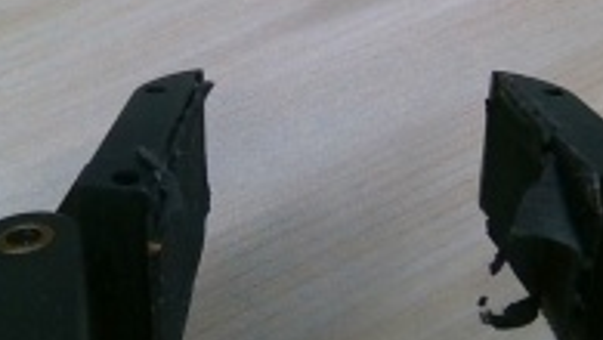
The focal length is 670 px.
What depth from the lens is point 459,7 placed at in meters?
0.16

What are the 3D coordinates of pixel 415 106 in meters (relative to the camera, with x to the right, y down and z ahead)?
(0.025, -0.014, 0.147)

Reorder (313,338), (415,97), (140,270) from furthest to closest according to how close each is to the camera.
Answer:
(415,97) → (313,338) → (140,270)

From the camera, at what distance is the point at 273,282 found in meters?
0.13

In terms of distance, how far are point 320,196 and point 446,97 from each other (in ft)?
0.12

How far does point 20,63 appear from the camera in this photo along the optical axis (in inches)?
5.51

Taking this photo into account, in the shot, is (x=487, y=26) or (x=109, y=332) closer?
(x=109, y=332)

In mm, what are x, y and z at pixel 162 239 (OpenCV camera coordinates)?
(-16, 8, 77)

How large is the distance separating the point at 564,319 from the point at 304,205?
0.06 m

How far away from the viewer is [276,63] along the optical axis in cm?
14.7

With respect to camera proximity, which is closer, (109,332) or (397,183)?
(109,332)

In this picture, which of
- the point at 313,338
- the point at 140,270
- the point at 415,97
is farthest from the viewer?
the point at 415,97

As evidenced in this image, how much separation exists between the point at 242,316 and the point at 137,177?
57 millimetres

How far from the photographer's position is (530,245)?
86 mm

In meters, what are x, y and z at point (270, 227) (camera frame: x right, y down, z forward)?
(-0.006, 0.011, 0.133)

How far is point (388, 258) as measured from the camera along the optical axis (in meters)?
0.13

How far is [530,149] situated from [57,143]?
0.09 metres

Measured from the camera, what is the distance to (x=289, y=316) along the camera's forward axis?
0.416 ft

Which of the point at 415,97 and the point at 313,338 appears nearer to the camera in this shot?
the point at 313,338

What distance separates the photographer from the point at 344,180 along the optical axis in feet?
0.45

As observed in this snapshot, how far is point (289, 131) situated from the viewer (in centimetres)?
14.1

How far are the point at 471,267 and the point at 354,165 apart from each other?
30 millimetres
